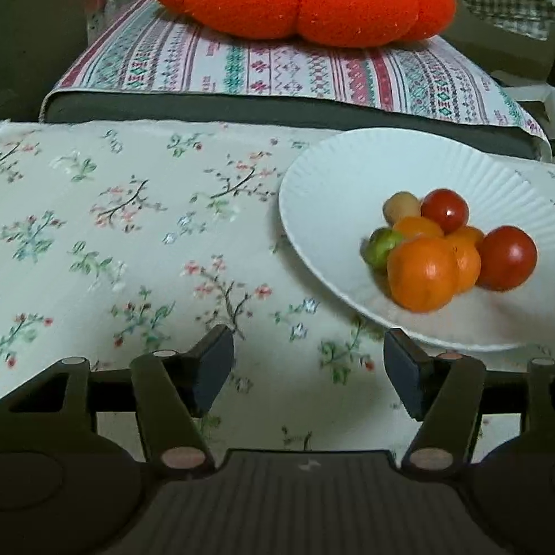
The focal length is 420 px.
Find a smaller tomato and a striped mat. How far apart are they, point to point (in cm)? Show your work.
Smaller tomato: at (444, 210), depth ≈ 28.4 cm
Striped mat: at (265, 70), depth ≈ 38.2 cm
Difference across the image ≈ 19.7 cm
Depth difference = 38.2 − 28.4 = 9.8 cm
Distance = √(difference across the image² + depth difference²) = √(19.7² + 9.8²) = 22.0 cm
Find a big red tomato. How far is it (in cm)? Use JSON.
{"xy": [506, 258], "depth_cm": 24.1}
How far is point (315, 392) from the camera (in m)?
0.209
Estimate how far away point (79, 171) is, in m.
0.289
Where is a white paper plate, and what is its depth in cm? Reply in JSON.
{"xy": [349, 175], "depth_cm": 31.3}
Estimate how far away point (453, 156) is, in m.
0.338
